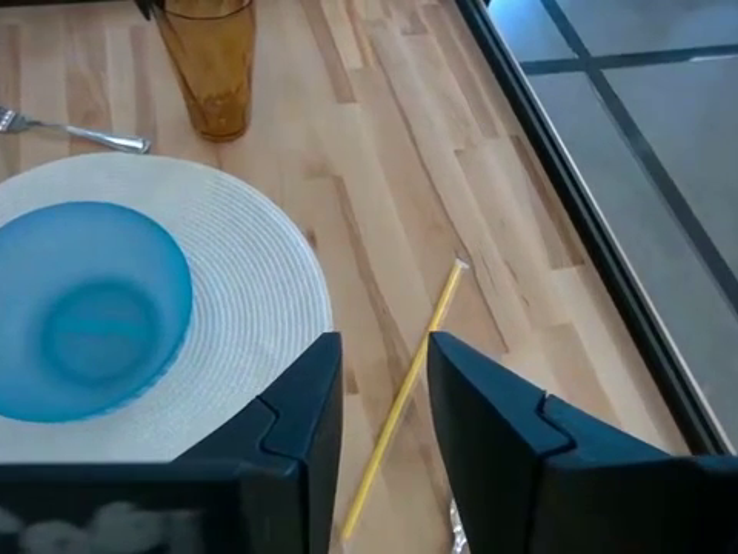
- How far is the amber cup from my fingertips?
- Close to 36.8 cm.
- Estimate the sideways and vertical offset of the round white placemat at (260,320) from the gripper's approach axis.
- The in-plane displacement from the gripper axis to the round white placemat at (260,320) amounts to 8.8 cm to the left and 13.8 cm down.
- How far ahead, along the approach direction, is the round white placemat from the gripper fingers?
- Still 30.4 cm.
